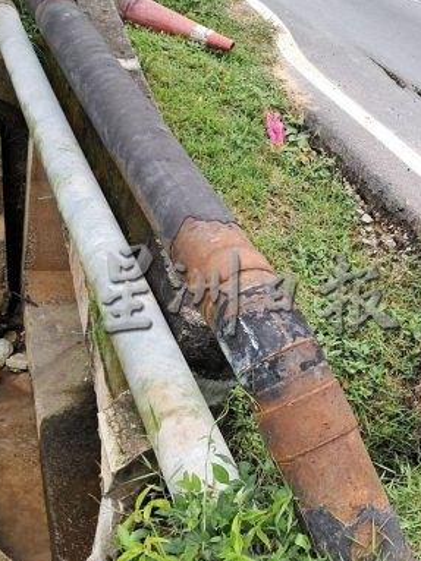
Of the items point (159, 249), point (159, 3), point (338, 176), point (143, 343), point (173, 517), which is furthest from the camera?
point (159, 3)

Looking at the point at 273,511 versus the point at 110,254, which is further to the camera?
the point at 110,254

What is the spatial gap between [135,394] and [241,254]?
0.56m

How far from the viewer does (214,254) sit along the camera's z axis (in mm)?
2327

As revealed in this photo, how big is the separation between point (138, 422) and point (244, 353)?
52 centimetres

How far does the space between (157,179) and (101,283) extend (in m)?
0.43

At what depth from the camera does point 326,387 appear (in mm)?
2098

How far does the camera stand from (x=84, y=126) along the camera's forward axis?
3.95m

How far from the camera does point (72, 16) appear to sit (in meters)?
3.65

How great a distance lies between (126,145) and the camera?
2878 mm

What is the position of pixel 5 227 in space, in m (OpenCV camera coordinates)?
(-1.46, -0.38, 5.30)

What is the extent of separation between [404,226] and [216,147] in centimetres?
118

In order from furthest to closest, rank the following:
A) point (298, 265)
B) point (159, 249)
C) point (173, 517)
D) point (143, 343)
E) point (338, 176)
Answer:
point (338, 176) > point (298, 265) > point (159, 249) > point (143, 343) > point (173, 517)

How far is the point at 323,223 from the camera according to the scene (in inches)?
161

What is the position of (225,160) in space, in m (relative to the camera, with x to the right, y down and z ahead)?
(0.09, -0.70, 4.21)

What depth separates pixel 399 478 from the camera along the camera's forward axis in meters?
2.74

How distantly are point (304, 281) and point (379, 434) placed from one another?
89cm

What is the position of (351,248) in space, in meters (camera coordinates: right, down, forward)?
(0.78, -0.18, 3.95)

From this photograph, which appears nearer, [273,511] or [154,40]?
[273,511]

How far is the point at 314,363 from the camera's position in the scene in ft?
6.88

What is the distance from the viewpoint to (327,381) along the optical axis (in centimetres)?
211

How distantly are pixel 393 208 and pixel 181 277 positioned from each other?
6.38 ft

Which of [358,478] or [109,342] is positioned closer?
[358,478]
